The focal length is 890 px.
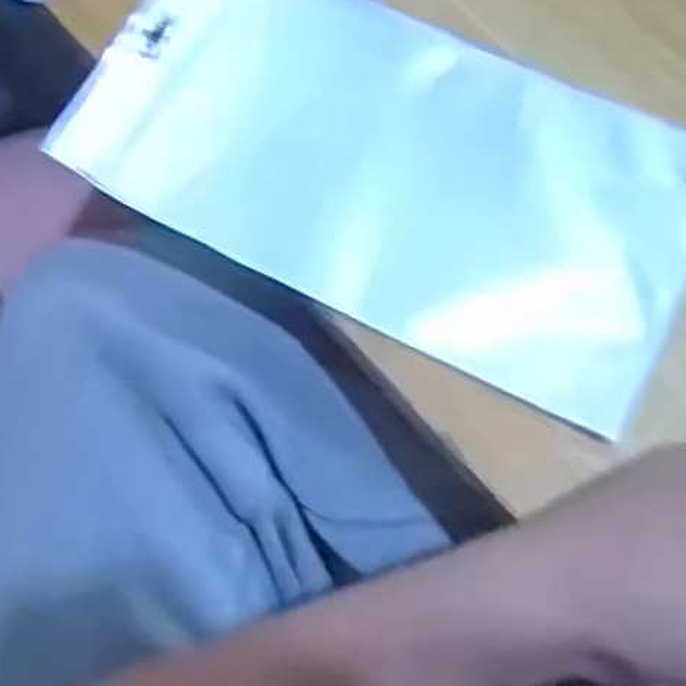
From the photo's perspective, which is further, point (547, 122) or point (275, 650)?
point (547, 122)

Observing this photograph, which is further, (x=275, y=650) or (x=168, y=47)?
(x=168, y=47)

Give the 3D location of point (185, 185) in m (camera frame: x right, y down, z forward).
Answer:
(-0.062, -0.062, 0.347)

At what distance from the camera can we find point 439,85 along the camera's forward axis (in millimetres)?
369

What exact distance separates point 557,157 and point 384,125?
72 millimetres

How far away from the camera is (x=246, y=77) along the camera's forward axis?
0.362 m

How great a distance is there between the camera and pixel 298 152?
0.359 meters

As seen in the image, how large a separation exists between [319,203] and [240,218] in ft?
0.107

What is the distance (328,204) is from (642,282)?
126mm

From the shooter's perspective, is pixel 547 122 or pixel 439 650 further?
pixel 547 122

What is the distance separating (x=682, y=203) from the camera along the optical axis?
0.341 metres

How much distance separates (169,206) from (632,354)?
0.602ft

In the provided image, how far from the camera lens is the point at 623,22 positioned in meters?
0.381

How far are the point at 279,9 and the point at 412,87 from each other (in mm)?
64

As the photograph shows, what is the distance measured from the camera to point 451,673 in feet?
0.814

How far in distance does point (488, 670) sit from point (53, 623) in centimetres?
18.6

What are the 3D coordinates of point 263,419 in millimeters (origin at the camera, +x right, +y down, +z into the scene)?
(-32, 31, 361)

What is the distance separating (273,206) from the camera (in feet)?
1.153

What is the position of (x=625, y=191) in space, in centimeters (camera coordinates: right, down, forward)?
(11.2, -6.0, 34.9)

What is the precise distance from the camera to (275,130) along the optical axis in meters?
0.360

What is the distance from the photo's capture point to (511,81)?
368 millimetres
